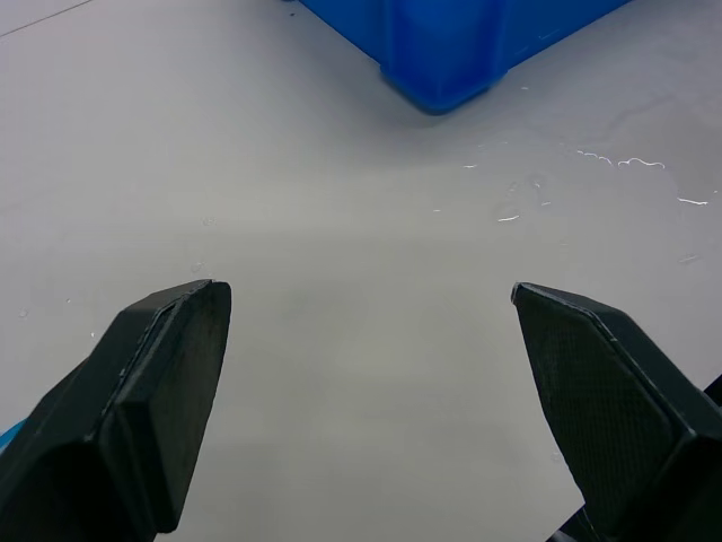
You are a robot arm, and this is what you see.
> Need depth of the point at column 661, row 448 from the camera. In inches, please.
2.3 in
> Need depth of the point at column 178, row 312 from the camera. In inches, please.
2.8 in
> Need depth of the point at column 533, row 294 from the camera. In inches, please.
3.6 in
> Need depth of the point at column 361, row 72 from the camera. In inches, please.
9.0 in
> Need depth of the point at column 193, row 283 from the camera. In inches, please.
3.4 in
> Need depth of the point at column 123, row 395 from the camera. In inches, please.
2.3 in
